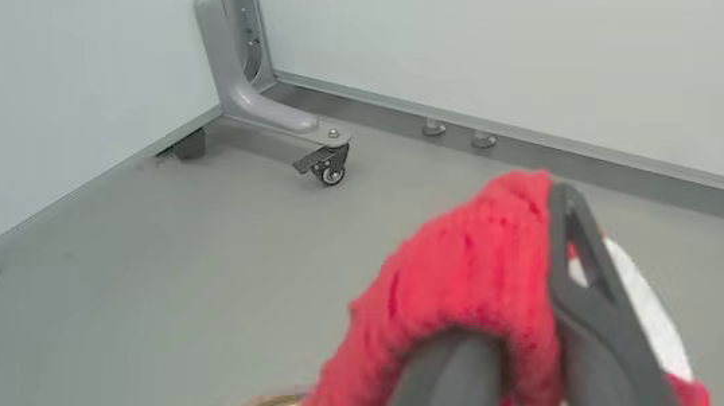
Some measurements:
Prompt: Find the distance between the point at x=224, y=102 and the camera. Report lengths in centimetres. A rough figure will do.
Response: 102 cm.

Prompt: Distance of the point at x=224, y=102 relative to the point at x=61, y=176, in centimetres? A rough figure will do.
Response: 24 cm.

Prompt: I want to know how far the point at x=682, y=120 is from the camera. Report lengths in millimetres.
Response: 757 mm.

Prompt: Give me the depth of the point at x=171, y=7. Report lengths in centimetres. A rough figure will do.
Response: 91 cm.

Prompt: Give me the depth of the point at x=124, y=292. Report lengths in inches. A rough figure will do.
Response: 34 in.

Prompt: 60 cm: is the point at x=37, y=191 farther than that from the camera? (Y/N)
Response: Y.

